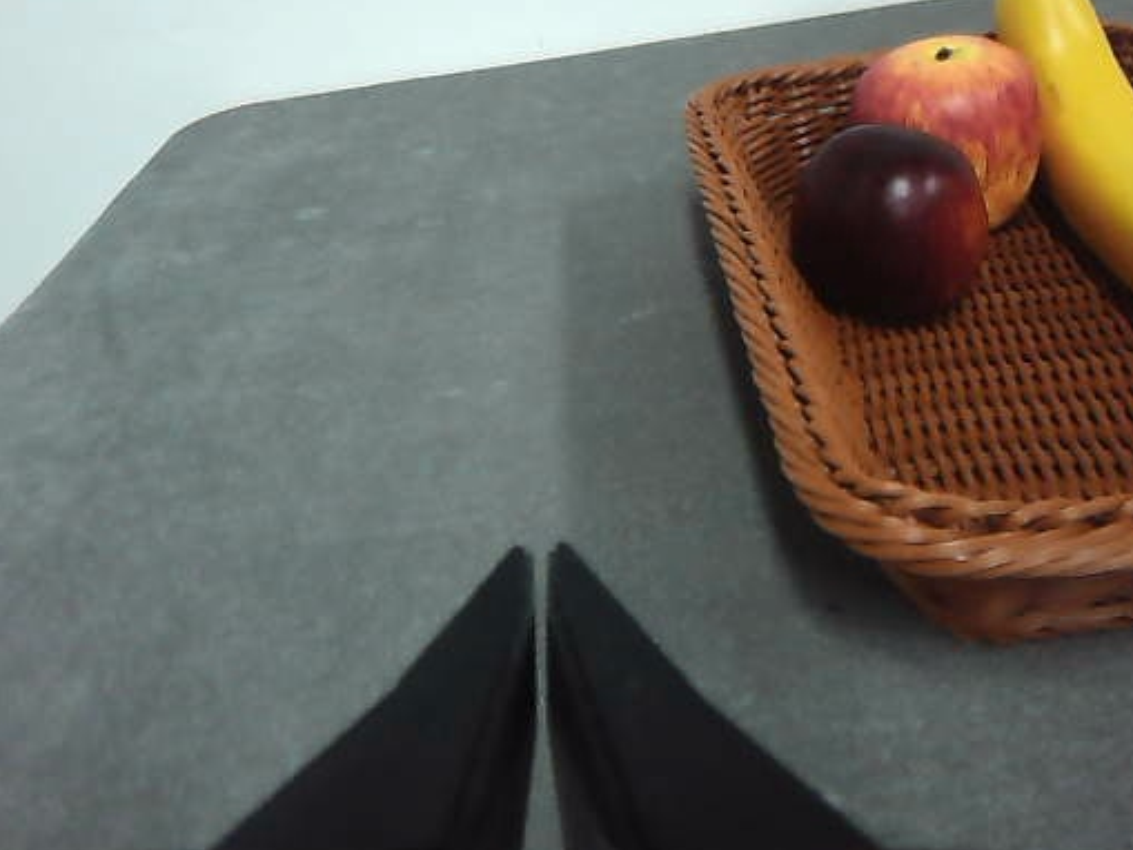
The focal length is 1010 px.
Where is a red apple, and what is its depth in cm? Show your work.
Pixel: (949, 107)
Edge pixels: (891, 51), (1038, 166)
Span in pixels = sqrt((1038 - 891)^2 + (166 - 51)^2) = 187 px
Actual span: about 6.8 cm
Depth = focal length * actual span / span in pixels = 1010 * 6.8 / 187 = 36.7 cm
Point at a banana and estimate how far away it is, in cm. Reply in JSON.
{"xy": [1107, 107], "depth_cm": 36.2}
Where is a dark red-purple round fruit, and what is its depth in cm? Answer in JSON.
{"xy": [893, 221], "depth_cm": 32.2}
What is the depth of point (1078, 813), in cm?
21.3
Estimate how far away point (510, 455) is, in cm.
34.4
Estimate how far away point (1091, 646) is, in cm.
24.6
